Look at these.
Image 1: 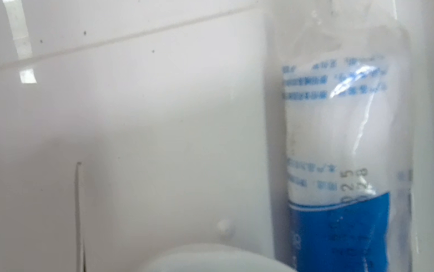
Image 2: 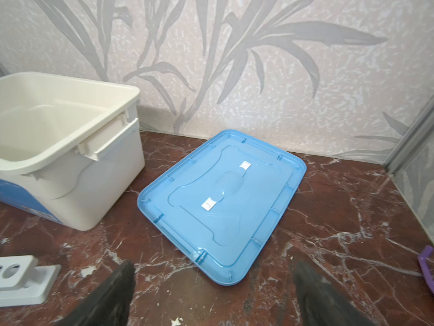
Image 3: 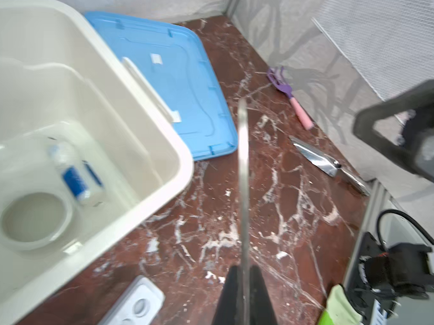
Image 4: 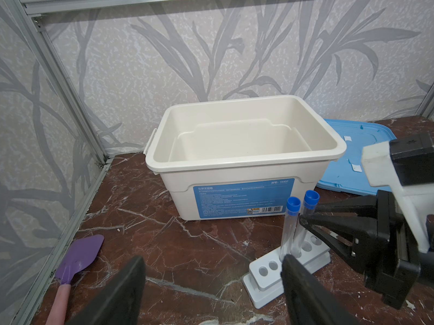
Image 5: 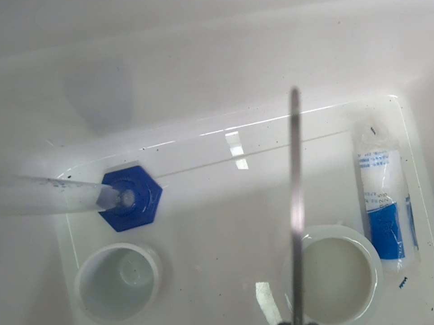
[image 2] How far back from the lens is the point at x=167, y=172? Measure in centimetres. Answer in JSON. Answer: {"answer_cm": 41.5}
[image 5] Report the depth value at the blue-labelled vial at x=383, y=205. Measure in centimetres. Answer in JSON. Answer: {"answer_cm": 19.4}
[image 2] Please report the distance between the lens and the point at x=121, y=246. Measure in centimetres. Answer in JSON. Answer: {"answer_cm": 30.9}
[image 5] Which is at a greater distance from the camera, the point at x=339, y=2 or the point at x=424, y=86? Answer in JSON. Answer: {"answer": "point at x=424, y=86"}
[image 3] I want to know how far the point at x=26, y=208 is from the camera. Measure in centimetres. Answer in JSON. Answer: {"answer_cm": 28.8}
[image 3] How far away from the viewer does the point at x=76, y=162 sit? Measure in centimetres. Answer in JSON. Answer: {"answer_cm": 32.7}
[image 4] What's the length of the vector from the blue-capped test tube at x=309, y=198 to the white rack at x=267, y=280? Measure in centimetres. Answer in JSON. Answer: {"answer_cm": 13.4}
